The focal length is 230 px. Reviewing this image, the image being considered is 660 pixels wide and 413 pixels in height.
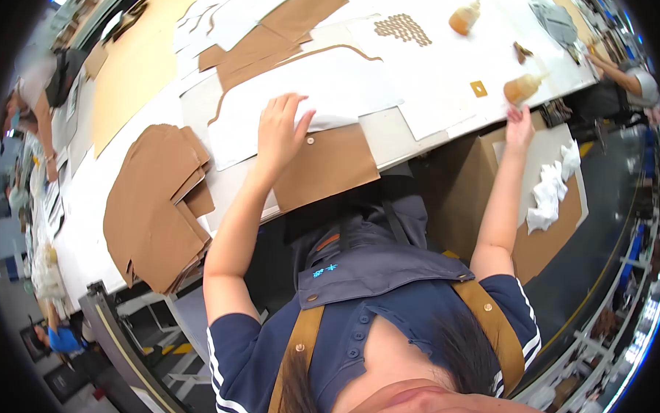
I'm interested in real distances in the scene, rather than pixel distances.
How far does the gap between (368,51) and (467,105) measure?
0.255 meters

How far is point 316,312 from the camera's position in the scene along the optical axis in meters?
0.250

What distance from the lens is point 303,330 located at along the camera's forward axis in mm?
232

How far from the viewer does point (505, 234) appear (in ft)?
1.119

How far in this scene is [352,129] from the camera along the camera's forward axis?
41.6cm

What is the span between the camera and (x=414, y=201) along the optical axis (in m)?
0.592

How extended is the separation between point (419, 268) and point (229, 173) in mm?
398

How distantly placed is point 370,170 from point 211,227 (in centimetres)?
35.8

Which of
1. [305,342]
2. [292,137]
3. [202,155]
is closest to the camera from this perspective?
[305,342]

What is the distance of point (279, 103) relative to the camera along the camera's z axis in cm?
33.9

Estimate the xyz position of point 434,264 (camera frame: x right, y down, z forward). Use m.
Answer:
(0.150, 0.084, 0.293)

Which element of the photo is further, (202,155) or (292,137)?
(202,155)

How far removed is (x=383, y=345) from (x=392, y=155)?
1.105 ft

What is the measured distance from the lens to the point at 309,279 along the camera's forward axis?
31.0 cm

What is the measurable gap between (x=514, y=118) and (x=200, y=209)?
76.3 cm

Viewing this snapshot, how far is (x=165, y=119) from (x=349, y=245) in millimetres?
549

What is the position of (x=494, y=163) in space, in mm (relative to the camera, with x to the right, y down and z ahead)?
(406, -104, 440)

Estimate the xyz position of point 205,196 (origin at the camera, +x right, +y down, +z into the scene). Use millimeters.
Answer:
(-267, -19, 433)

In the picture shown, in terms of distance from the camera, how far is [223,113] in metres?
0.427

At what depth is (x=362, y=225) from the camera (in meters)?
0.539

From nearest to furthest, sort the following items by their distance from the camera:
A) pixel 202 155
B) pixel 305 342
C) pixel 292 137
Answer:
pixel 305 342 < pixel 292 137 < pixel 202 155
